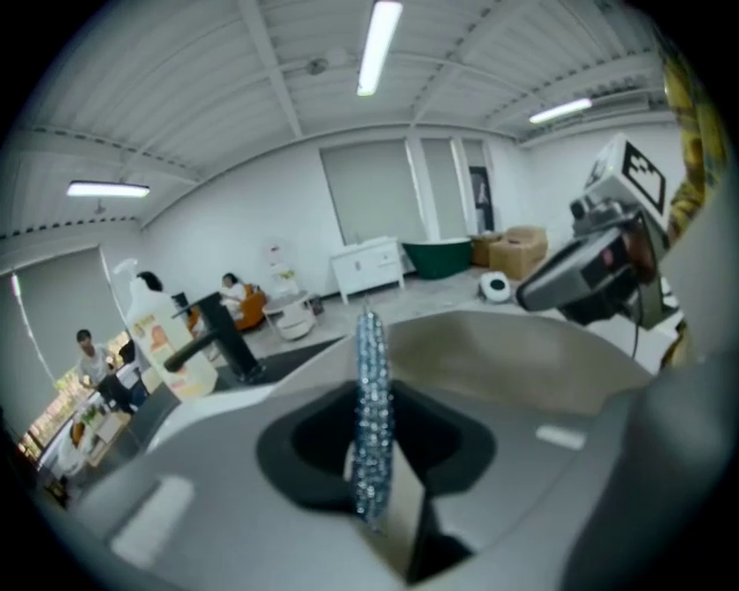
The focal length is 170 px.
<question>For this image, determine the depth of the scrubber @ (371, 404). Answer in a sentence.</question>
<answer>The camera is 0.09m from the scrubber @ (371, 404).</answer>
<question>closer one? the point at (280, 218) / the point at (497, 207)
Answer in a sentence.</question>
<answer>The point at (280, 218) is closest.</answer>
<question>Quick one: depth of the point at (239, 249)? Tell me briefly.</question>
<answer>Looks like 2.52m.</answer>
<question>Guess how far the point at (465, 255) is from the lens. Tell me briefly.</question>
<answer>Roughly 2.73m from the viewpoint.</answer>
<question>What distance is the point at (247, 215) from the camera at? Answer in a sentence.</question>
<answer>I'd estimate 2.39m.</answer>
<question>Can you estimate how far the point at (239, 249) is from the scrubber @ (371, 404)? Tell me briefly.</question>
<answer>About 3.44m.</answer>
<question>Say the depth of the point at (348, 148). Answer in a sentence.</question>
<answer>It's roughly 2.43m from the lens.</answer>
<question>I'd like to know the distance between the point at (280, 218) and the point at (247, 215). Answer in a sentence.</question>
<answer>The distance is about 0.59m.</answer>
